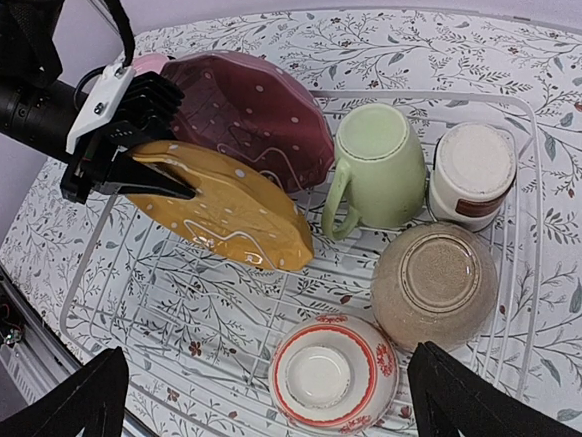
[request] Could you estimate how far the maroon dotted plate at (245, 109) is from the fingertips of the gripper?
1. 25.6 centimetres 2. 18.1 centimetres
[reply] 1.
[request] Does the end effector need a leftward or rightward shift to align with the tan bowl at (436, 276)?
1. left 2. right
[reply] 2.
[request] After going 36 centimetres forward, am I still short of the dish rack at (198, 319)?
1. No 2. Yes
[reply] 1.
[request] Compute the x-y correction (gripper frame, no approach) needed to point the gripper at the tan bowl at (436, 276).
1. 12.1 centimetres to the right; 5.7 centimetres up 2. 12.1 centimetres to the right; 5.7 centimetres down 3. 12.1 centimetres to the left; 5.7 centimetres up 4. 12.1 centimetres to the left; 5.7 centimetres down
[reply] 2.
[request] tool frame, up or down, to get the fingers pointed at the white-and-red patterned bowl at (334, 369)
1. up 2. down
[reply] 2.
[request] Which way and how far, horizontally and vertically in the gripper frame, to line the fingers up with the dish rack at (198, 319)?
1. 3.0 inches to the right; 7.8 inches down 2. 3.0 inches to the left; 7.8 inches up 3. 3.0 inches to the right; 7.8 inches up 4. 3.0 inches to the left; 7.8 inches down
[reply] 4.
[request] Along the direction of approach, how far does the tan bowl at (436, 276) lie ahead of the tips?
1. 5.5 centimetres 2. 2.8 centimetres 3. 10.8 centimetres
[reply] 3.
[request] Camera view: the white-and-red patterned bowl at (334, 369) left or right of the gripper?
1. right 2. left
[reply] 1.
